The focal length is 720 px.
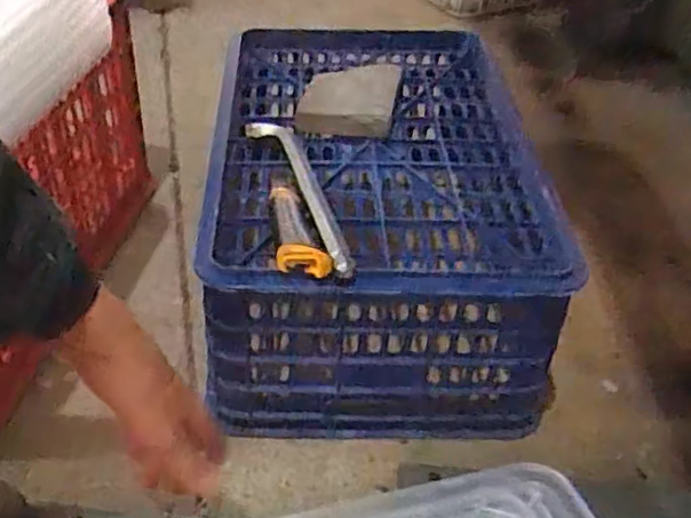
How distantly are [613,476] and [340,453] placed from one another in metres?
0.250

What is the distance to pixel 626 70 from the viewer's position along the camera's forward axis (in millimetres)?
1195

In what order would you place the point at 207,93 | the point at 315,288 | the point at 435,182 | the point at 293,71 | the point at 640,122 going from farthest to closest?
the point at 207,93, the point at 640,122, the point at 293,71, the point at 435,182, the point at 315,288

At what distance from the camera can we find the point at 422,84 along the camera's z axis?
0.838 meters

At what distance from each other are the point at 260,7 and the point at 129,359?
1.042 metres

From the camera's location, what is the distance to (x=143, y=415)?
45.8cm

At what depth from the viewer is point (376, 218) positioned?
2.174ft

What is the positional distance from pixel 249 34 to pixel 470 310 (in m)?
0.481

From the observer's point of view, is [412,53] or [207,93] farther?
[207,93]

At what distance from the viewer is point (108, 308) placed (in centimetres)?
44.1

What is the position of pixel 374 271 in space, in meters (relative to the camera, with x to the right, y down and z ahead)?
(0.023, 0.010, 0.579)

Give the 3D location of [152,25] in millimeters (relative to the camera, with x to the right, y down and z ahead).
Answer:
(-370, -449, 1347)

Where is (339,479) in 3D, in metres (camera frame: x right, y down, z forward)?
(-0.006, 0.200, 0.657)

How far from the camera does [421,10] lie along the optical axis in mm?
1378

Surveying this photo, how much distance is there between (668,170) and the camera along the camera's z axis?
102.6cm

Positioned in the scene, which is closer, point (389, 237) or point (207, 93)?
point (389, 237)

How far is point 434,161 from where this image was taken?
712mm

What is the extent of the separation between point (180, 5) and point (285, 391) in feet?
3.293

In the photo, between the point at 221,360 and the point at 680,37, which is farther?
the point at 680,37

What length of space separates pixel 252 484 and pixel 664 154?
2.455 ft

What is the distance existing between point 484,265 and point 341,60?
0.385 metres

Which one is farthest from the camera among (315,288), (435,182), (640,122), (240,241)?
(640,122)

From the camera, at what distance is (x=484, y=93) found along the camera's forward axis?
2.714 feet
